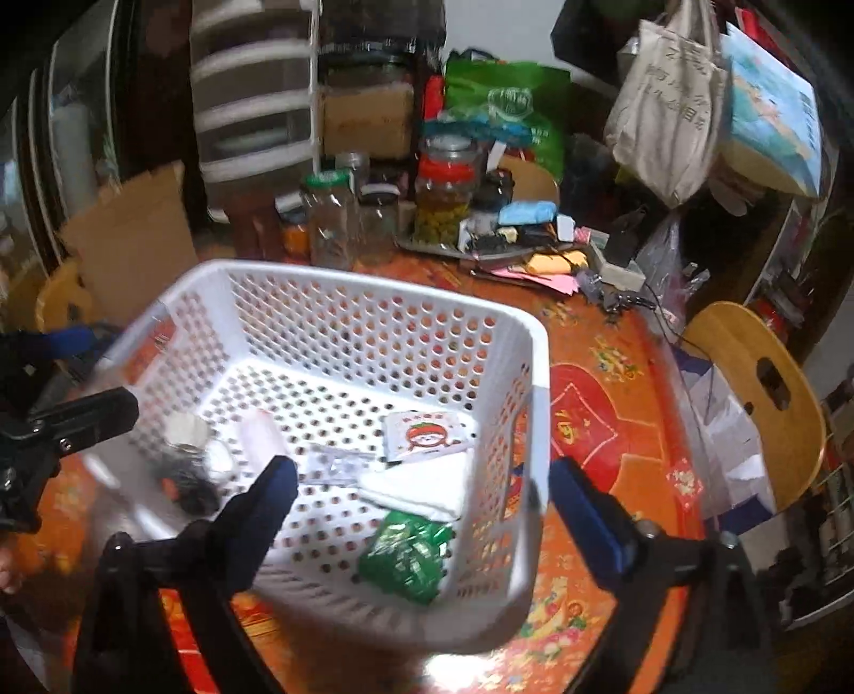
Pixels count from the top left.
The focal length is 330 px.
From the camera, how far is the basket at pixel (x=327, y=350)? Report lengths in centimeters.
Close to 29.0 centimeters.
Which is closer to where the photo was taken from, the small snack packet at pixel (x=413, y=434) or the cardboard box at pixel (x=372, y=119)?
Pretty sure it's the small snack packet.
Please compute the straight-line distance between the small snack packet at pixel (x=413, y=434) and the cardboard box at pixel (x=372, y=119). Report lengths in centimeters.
Best guess: 83.4 centimeters.
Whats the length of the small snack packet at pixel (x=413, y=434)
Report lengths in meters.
Around 0.065 meters, longest side.
